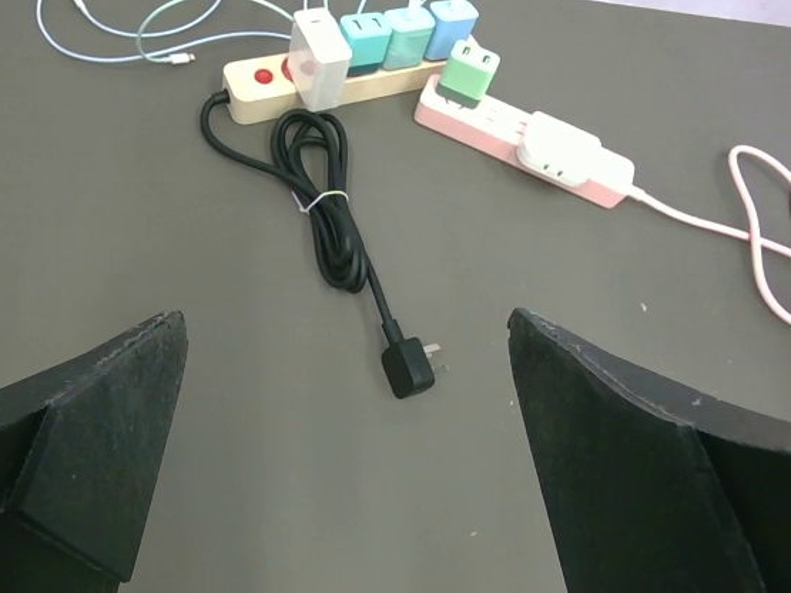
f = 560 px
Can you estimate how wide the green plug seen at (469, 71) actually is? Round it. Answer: 4 centimetres
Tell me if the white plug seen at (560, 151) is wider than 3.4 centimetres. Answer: yes
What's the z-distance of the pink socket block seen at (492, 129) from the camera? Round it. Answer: 49 centimetres
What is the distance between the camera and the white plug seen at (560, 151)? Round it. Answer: 47 centimetres
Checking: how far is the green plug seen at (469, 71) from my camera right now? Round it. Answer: 47 centimetres
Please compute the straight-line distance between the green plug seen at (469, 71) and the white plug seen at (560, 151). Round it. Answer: 10 centimetres
